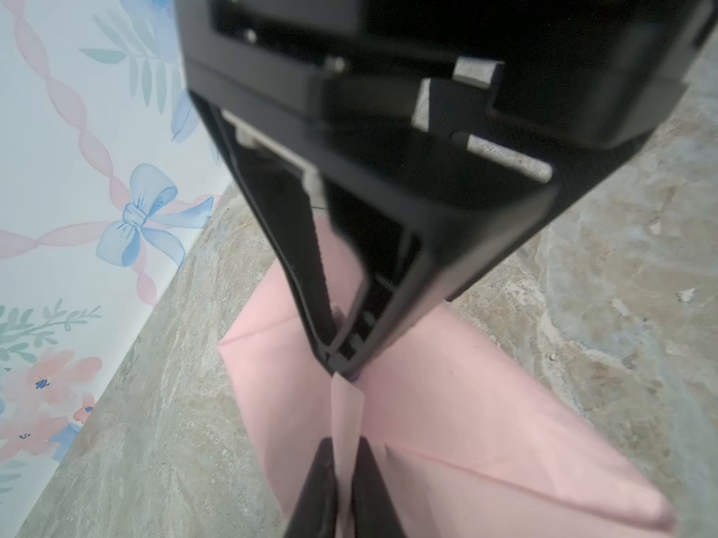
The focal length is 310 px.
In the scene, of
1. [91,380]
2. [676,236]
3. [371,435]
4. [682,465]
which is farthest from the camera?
[91,380]

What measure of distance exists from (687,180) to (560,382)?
0.469ft

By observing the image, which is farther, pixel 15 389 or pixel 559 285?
pixel 15 389

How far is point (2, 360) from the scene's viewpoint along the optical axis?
0.360 meters

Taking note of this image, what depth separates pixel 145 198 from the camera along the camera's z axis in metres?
0.436

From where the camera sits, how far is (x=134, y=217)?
1.416 feet

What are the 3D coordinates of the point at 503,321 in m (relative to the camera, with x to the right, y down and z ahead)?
(0.097, 0.033, 0.212)

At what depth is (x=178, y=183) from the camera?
18.23 inches

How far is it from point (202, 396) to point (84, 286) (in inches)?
9.60

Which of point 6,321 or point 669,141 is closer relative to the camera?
point 669,141

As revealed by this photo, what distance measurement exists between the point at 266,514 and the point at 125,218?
0.402m

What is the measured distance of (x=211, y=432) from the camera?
295mm

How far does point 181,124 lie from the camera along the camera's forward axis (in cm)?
45.0

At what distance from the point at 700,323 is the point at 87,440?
0.601 metres

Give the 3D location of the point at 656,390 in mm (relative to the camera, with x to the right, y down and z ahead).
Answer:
(152, 58, 164)

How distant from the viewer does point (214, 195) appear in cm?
50.6

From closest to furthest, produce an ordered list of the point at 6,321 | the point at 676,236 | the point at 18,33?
1. the point at 676,236
2. the point at 18,33
3. the point at 6,321

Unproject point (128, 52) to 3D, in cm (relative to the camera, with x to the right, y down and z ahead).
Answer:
(-29.7, -26.1, 39.1)

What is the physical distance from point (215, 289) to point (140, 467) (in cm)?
19.4

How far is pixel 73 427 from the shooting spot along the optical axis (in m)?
0.425

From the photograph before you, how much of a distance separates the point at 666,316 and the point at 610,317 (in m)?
0.024

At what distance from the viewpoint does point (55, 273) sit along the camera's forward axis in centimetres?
38.2
